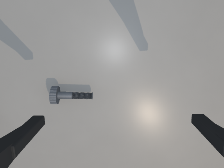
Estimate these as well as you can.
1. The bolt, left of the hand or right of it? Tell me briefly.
With the gripper as reference, the bolt sits to the left.
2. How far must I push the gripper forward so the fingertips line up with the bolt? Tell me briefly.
The along-axis distance from the fingertips to the bolt works out to 51 millimeters.
